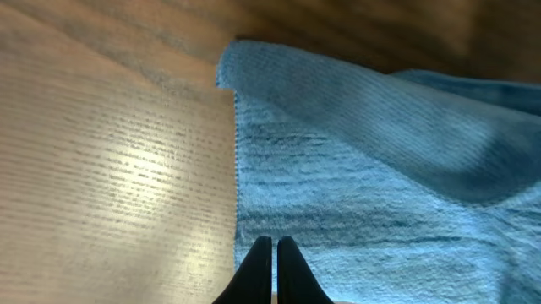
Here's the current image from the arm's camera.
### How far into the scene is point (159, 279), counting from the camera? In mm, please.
About 164 millimeters.

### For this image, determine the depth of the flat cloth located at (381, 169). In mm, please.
About 145 millimeters.

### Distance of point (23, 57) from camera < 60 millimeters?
Nope.

